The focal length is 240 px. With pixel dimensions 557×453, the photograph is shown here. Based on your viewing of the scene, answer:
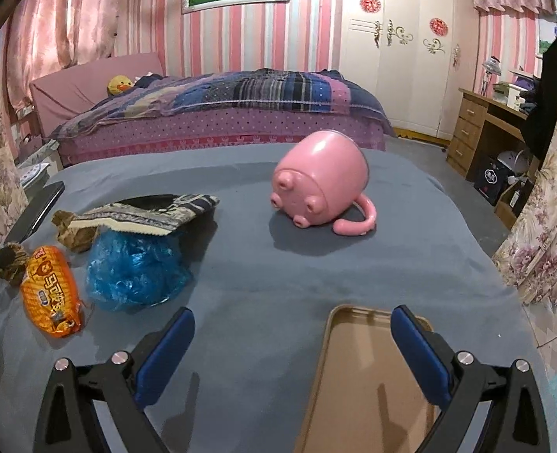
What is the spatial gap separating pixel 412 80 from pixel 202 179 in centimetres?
254.1

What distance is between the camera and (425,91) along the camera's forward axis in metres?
1.843

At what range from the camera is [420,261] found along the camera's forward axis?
177mm

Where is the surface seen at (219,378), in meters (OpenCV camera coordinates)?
(-0.034, 0.085, 0.112)

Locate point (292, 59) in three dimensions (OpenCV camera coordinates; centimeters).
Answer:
(13.5, -199.0, 234.5)

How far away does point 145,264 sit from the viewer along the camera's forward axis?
0.136m

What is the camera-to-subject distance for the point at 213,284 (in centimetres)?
16.5

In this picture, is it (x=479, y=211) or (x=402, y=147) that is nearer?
(x=479, y=211)

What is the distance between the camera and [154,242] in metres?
0.143

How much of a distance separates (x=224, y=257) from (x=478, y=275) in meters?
0.224

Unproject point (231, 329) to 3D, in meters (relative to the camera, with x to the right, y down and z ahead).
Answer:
(-0.030, 0.064, 0.138)

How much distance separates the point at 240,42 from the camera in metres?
2.239

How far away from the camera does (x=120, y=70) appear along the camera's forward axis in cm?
168.5

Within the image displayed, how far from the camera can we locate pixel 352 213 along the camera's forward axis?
227mm

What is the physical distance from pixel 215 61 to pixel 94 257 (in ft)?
10.346

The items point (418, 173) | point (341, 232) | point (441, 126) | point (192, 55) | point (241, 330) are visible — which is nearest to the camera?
point (241, 330)

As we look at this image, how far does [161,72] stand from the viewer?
7.822ft

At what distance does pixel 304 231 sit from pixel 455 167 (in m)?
2.161

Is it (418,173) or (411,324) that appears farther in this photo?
(418,173)

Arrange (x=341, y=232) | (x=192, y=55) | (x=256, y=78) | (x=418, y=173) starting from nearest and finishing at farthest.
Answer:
(x=341, y=232) < (x=418, y=173) < (x=256, y=78) < (x=192, y=55)

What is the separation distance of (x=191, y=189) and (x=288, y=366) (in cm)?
20.9

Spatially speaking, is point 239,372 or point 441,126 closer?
point 239,372

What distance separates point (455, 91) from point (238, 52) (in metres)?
2.514
